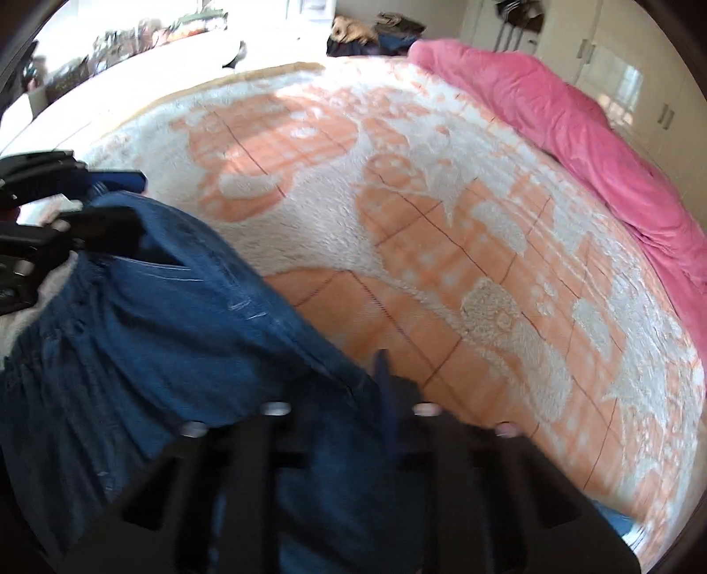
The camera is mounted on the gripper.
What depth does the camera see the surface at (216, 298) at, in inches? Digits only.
4.1
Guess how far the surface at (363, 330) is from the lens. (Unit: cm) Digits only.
13.7
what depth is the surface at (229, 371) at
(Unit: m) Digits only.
0.099
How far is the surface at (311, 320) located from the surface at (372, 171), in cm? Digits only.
14.1
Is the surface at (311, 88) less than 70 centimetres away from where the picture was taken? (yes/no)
yes
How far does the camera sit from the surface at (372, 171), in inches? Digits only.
8.3
